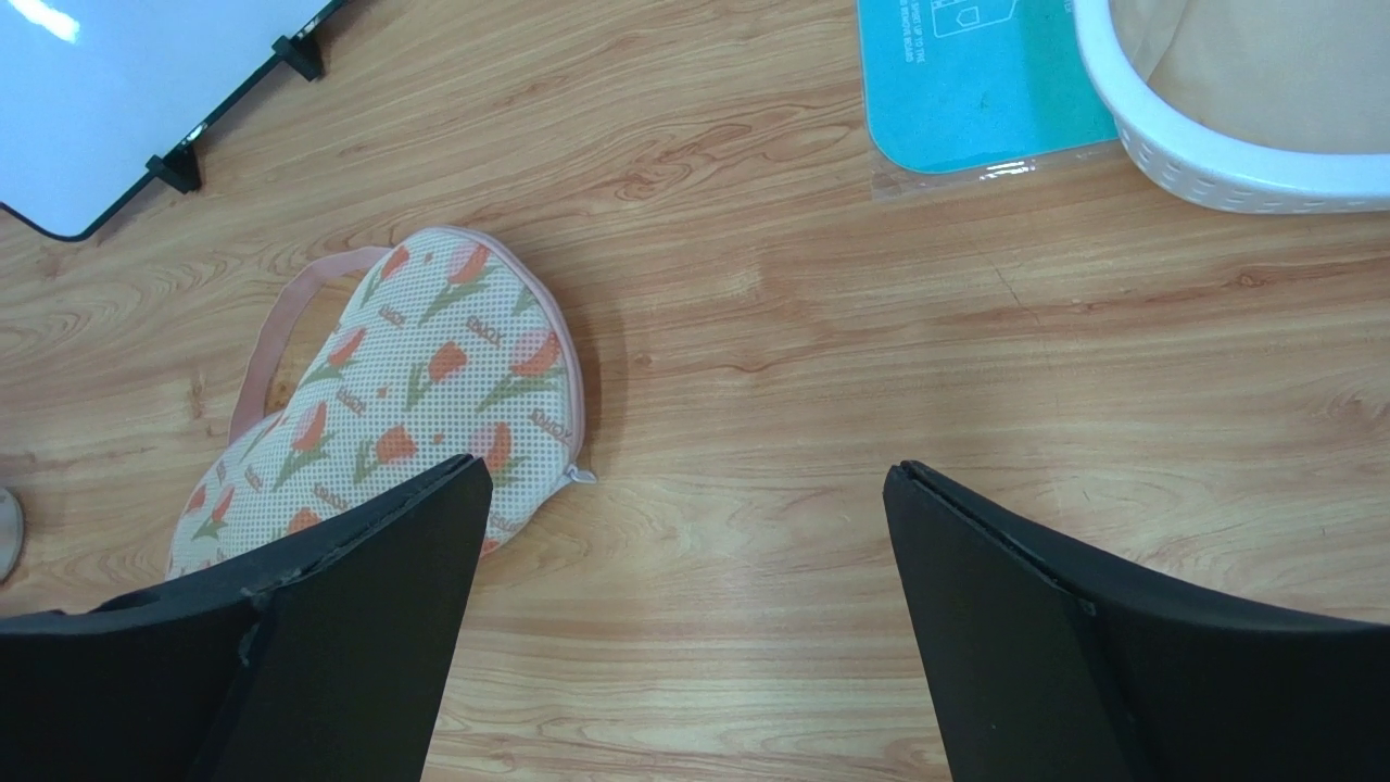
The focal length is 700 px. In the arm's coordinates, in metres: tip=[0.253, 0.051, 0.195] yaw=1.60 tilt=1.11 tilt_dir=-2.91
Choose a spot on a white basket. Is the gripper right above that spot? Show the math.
White basket: at (1223, 172)
Spot straight below the gripper: (843, 496)
Error right in the picture ≈ 0.133 m
Error up in the picture ≈ 0.089 m
Picture right, in the arm's axes = (cos(yaw), sin(yaw)) = (cos(1.60), sin(1.60)) = (-0.029, 1.000)
Picture up, in the arm's axes = (-sin(yaw), cos(yaw)) = (-1.000, -0.029)
Move = error right × picture right + error up × picture up = 0.133 × (-0.029, 1.000) + 0.089 × (-1.000, -0.029) = (-0.093, 0.130) m
New position = tip + move = (0.253, 0.051) + (-0.093, 0.130) = (0.160, 0.181) m
Length of the move = √((-0.093)² + 0.130²) = 0.160 m
Lined up (within 0.02 m)? 0.160 ≥ 0.02, so no
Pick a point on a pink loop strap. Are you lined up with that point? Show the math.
Pink loop strap: at (350, 262)
Spot straight below the gripper: (843, 496)
Error right in the picture ≈ -0.311 m
Error up in the picture ≈ 0.157 m
Picture right, in the arm's axes = (cos(yaw), sin(yaw)) = (cos(1.60), sin(1.60)) = (-0.029, 1.000)
Picture up, in the arm's axes = (-sin(yaw), cos(yaw)) = (-1.000, -0.029)
Move = error right × picture right + error up × picture up = -0.311 × (-0.029, 1.000) + 0.157 × (-1.000, -0.029) = (-0.148, -0.316) m
New position = tip + move = (0.253, 0.051) + (-0.148, -0.316) = (0.105, -0.265) m
Length of the move = √((-0.148)² + (-0.316)²) = 0.349 m
Lined up (within 0.02 m)? 0.349 ≥ 0.02, so no
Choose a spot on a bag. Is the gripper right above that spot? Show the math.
Bag: at (441, 378)
Spot straight below the gripper: (843, 496)
Error right in the picture ≈ -0.185 m
Error up in the picture ≈ 0.060 m
Picture right, in the arm's axes = (cos(yaw), sin(yaw)) = (cos(1.60), sin(1.60)) = (-0.029, 1.000)
Picture up, in the arm's axes = (-sin(yaw), cos(yaw)) = (-1.000, -0.029)
Move = error right × picture right + error up × picture up = -0.185 × (-0.029, 1.000) + 0.060 × (-1.000, -0.029) = (-0.055, -0.187) m
New position = tip + move = (0.253, 0.051) + (-0.055, -0.187) = (0.198, -0.136) m
Length of the move = √((-0.055)² + (-0.187)²) = 0.195 m
Lined up (within 0.02 m)? 0.195 ≥ 0.02, so no
